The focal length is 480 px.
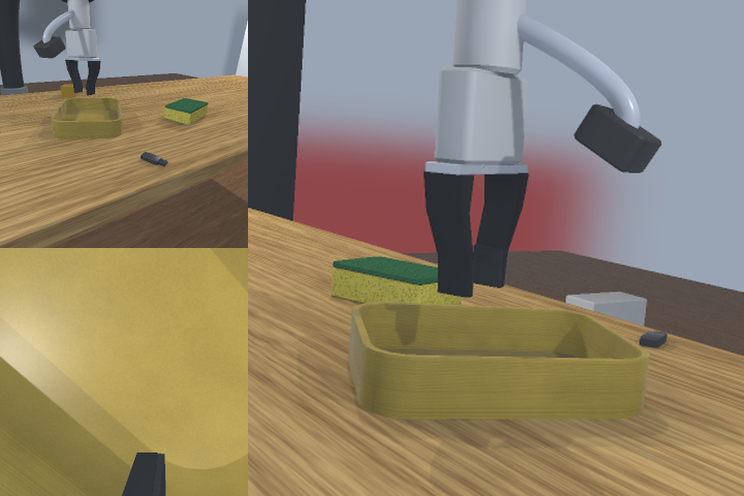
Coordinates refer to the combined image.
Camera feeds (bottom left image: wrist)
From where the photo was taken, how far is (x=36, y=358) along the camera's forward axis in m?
0.179

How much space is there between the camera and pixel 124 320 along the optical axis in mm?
166

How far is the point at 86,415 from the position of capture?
187mm

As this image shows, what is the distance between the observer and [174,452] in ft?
0.616
